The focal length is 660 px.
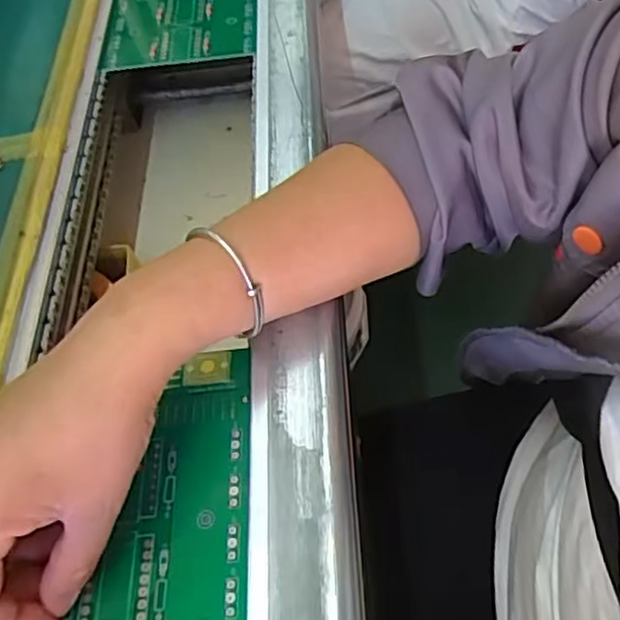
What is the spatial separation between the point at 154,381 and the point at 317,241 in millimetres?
103

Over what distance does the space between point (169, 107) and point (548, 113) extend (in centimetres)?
41.6

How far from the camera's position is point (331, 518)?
317mm

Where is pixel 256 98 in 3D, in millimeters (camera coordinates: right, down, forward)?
(-39, -159, 483)

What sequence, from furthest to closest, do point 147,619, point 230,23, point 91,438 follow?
point 230,23 → point 147,619 → point 91,438

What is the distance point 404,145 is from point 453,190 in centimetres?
4.1

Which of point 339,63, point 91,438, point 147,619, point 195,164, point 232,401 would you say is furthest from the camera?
point 339,63

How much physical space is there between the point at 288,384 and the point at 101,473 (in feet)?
0.33

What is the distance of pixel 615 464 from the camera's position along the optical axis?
27.7 cm

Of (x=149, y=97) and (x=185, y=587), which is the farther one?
(x=149, y=97)

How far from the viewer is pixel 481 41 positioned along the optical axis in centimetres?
81.0

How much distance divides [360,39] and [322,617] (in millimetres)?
675

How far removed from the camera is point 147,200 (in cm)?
58.4

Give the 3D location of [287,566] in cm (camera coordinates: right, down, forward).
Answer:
(-0.9, 11.1, 30.6)

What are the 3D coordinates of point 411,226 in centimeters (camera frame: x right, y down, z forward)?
(5.5, -4.6, 35.3)

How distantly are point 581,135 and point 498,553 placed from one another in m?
0.28

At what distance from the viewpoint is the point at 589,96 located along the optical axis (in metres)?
0.29

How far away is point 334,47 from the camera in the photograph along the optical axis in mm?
776

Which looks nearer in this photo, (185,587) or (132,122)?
(185,587)

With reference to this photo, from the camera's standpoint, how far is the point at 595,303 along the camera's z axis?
0.28m

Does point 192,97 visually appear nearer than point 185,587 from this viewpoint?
No

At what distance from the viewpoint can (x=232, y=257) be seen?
320mm

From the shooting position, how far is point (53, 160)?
18.55 inches
